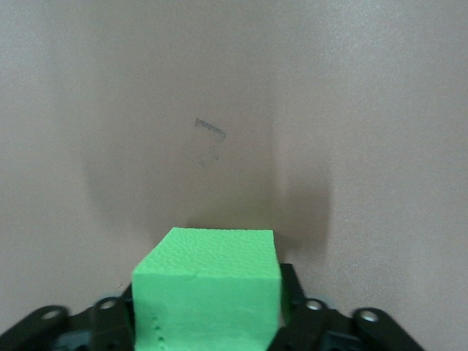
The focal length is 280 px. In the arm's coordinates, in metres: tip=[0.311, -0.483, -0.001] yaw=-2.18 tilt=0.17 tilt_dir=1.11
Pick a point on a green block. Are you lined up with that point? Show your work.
Green block: at (208, 289)
Going straight down, the gripper lands at: (218, 285)
Error right in the picture ≈ 0.010 m, ignoring height (the point only appears left of the landing spot because of the viewpoint)
Error up in the picture ≈ 0.026 m
Picture right, in the arm's axes = (cos(yaw), sin(yaw)) = (cos(-2.18), sin(-2.18)) = (-0.572, -0.820)
Picture up, in the arm's axes = (-sin(yaw), cos(yaw)) = (0.820, -0.572)
Move = error right · picture right + error up · picture up = 0.010 · (-0.572, -0.820) + 0.026 · (0.820, -0.572) = (0.016, -0.023) m
New position = tip + move = (0.311, -0.483) + (0.016, -0.023) = (0.327, -0.506) m
Length of the move = √(0.016² + (-0.023)²) = 0.028 m
Lined up (within 0.02 m)? 0.028 ≥ 0.02, so no
